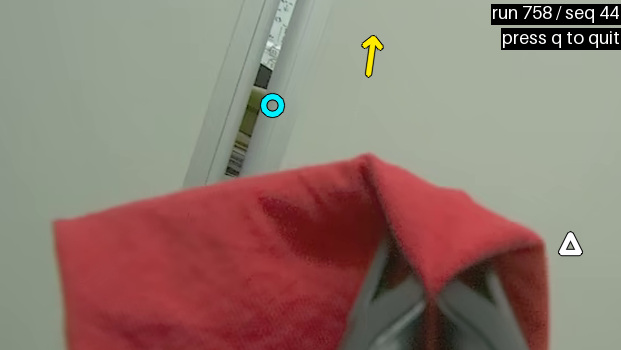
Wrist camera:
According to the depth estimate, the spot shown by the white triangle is 63.1 centimetres from the camera.
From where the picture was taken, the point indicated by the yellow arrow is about 57.1 centimetres away.
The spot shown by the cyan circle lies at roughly 55.3 centimetres from the camera.
